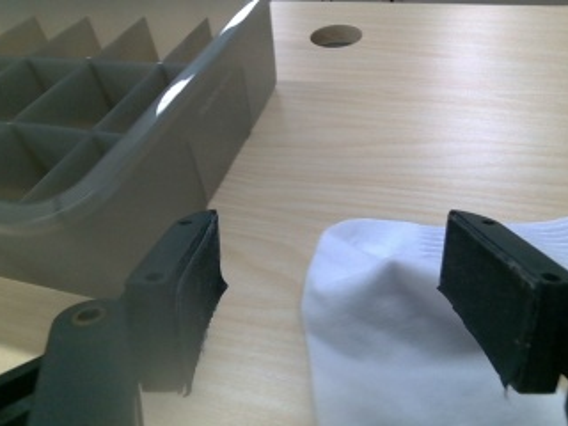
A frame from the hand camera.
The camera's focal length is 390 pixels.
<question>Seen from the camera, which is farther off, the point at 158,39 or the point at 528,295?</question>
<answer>The point at 158,39</answer>
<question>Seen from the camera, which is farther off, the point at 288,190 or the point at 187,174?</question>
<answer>The point at 288,190</answer>
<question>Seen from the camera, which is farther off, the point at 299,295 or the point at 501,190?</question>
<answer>The point at 501,190</answer>
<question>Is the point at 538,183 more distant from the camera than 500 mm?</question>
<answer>No</answer>
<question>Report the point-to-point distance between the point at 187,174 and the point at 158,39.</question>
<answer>182 mm</answer>
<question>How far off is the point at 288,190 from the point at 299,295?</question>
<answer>72 mm</answer>
